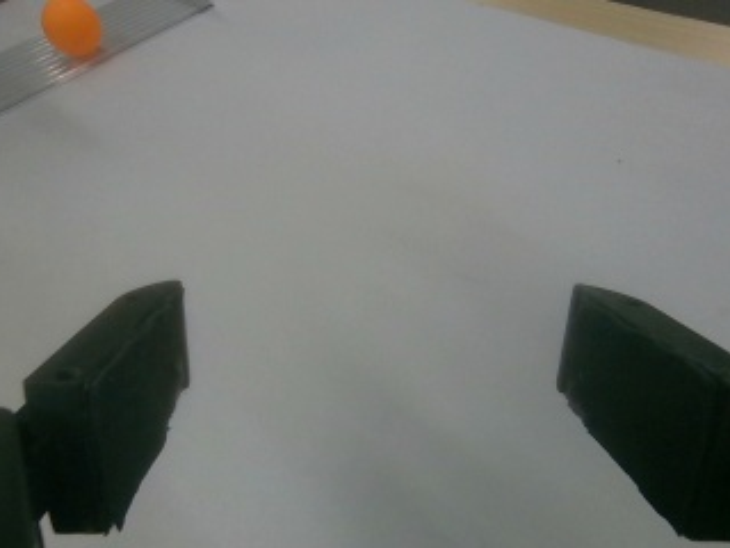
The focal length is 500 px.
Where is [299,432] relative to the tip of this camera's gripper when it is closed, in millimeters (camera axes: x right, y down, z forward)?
(-24, 52, 68)

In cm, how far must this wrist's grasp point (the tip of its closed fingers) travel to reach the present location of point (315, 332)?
9.9

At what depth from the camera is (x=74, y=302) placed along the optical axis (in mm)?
222

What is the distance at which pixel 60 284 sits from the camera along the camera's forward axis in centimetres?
22.8

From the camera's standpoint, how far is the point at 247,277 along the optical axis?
0.227 m

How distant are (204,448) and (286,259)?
0.093m

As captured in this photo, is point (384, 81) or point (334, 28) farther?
point (334, 28)

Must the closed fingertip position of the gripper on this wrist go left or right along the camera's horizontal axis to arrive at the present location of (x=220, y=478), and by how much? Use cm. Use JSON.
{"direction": "left", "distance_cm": 5.1}

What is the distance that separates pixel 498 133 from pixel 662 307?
12.7cm

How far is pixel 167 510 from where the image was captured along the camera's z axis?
0.164m

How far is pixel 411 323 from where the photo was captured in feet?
0.684

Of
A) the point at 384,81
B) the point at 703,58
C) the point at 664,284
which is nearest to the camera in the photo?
the point at 664,284

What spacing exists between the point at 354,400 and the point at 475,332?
57 millimetres

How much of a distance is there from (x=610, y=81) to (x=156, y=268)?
0.283 metres

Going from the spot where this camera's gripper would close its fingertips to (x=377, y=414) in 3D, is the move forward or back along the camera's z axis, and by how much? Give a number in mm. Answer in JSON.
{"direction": "forward", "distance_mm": 71}

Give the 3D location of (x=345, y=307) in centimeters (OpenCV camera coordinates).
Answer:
(-0.9, 1.4, 21.5)

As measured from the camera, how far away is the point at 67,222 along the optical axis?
0.837 feet

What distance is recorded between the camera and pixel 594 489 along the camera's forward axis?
16.6 cm

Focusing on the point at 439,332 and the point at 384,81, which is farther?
the point at 384,81

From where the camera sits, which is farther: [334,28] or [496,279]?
[334,28]

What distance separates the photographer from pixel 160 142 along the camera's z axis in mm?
295

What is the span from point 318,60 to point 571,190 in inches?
7.67

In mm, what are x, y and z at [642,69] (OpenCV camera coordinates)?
(169, -125, 315)

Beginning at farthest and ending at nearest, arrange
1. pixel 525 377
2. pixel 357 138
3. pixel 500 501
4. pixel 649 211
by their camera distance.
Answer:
1. pixel 357 138
2. pixel 649 211
3. pixel 525 377
4. pixel 500 501

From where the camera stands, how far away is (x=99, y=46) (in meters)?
0.370

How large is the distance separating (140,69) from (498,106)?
0.255m

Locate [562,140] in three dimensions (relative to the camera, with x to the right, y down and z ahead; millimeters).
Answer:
(107, -73, 278)
